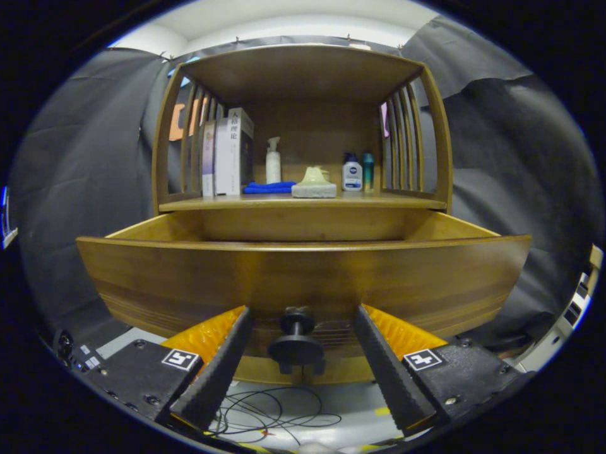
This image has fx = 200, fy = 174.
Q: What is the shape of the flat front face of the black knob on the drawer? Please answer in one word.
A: Round
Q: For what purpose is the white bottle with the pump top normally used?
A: Dispensing liquid
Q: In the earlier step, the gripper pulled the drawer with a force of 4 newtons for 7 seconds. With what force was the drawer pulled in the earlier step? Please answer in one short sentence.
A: The drawer was pulled with a force of 4 newtons.
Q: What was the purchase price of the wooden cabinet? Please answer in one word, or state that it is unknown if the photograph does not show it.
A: Unknown
Q: what depth is the spot located at (315, 190) at
(in centimeters)
A: 30.8
